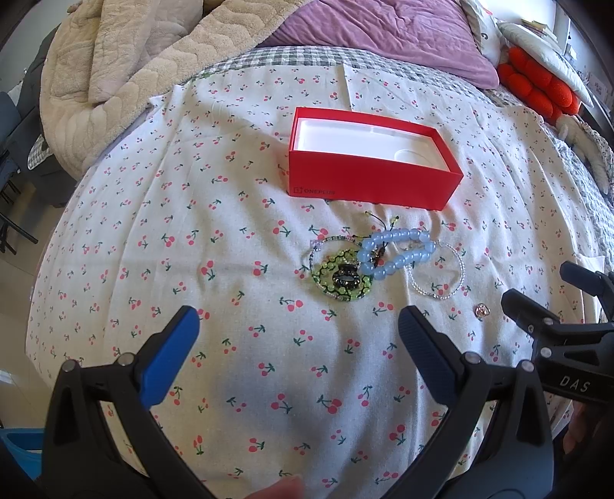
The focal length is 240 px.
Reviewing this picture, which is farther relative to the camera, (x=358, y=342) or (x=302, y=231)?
(x=302, y=231)

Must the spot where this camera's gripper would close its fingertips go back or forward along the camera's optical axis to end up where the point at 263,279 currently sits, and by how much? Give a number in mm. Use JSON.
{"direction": "forward", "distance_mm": 63}

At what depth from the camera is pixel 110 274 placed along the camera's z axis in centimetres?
20.9

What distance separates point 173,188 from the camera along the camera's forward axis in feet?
0.830

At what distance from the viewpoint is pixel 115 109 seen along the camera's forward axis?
34.1cm

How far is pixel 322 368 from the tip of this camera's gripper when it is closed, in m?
0.068

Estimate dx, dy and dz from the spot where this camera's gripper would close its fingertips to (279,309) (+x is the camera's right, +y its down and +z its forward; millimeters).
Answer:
(-13, 19, 49)

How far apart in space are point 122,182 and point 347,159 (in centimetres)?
32.5

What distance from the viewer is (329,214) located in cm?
22.8

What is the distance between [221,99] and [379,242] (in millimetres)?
329

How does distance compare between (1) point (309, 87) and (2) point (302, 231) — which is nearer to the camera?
(2) point (302, 231)

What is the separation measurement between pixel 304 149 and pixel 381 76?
0.915 feet

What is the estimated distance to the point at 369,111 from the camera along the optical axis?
0.325m

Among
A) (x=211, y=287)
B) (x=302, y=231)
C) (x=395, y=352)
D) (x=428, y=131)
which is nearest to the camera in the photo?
(x=395, y=352)

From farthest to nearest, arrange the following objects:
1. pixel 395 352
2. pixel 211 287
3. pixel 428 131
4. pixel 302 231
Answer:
pixel 428 131
pixel 302 231
pixel 211 287
pixel 395 352

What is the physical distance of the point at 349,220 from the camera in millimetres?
226

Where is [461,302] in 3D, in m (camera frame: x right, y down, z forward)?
(0.157, 0.058, 0.180)

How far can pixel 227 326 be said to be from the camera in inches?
6.75

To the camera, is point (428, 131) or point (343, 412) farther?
point (428, 131)

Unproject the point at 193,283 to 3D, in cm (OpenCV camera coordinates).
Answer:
(-9.0, 3.7, 19.2)

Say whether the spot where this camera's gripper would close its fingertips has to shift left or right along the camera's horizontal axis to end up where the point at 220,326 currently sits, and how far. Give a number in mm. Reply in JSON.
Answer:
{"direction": "left", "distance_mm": 60}

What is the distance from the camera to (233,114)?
0.290m

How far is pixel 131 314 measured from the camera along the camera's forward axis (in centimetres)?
17.9

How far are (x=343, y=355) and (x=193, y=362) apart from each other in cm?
11.7

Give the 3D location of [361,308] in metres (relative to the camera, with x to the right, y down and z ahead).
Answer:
(0.053, 0.054, 0.183)

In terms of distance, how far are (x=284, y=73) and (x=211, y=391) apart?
17.82 inches
